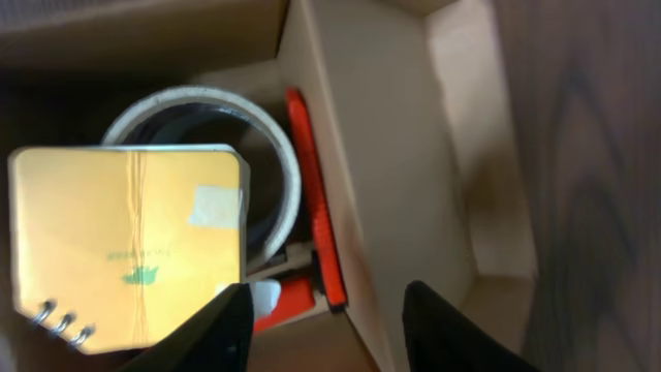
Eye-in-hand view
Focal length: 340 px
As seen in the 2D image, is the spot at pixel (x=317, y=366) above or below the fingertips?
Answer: below
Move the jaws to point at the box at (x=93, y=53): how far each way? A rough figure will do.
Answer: 4 in left and 2 in up
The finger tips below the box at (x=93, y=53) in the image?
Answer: yes
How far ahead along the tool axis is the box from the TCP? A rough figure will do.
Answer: 3 in
